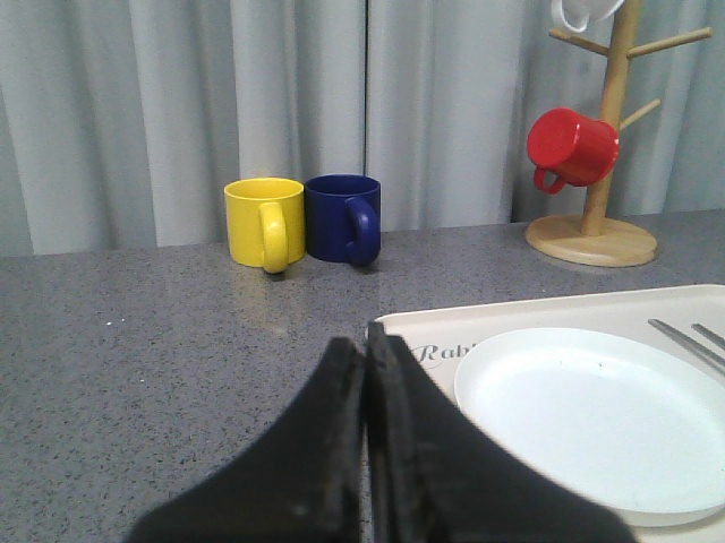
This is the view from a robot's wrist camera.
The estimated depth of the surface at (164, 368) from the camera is 44 centimetres.
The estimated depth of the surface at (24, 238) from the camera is 66 centimetres.
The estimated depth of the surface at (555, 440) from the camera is 36 centimetres.
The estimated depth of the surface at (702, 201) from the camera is 83 centimetres.
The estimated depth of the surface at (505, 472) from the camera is 7 centimetres.
